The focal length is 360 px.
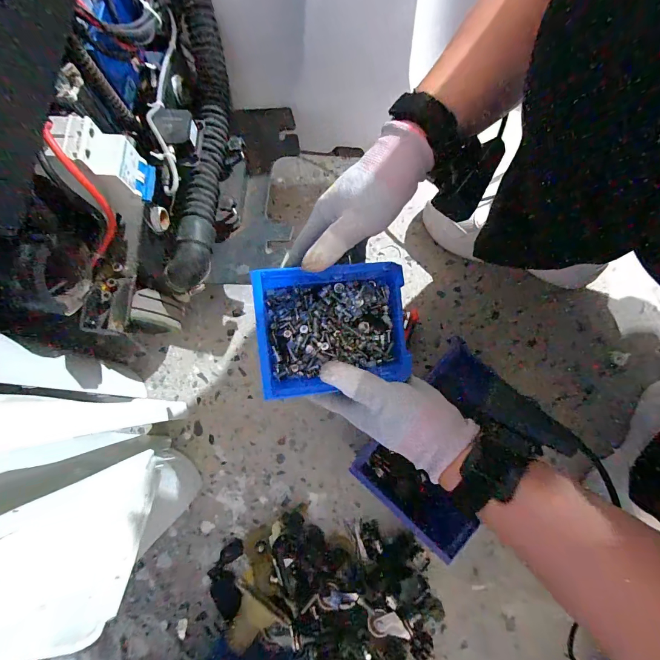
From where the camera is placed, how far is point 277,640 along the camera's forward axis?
42.0 centimetres

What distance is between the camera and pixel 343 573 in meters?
0.448

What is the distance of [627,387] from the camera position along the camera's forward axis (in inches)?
20.17

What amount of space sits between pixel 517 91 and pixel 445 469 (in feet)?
1.032

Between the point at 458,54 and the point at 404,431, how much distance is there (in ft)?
0.968

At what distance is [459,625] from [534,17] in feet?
2.073

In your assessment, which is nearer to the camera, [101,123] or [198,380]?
[101,123]

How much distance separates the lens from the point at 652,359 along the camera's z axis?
1.704ft

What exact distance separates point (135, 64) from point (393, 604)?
0.696 meters

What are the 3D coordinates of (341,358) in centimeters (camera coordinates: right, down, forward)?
(1.1, 2.5, 32.0)

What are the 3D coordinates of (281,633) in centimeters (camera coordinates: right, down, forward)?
(-5.7, 36.1, 42.5)

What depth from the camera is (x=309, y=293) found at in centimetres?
33.5

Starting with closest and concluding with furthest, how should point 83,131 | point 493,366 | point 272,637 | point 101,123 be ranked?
point 83,131 → point 101,123 → point 272,637 → point 493,366

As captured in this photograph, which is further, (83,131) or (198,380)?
(198,380)

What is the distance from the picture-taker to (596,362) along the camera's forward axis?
0.524m

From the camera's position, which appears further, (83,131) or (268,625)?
(268,625)

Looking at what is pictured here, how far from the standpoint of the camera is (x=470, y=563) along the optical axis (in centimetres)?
47.1

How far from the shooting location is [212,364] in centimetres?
51.6

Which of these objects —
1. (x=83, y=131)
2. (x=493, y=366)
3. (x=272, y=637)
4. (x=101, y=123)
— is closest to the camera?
(x=83, y=131)

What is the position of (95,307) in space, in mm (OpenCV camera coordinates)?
(-227, -21, 346)

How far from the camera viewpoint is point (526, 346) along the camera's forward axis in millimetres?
527

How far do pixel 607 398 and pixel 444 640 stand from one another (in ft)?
1.276

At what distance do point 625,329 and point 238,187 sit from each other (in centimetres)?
59.4
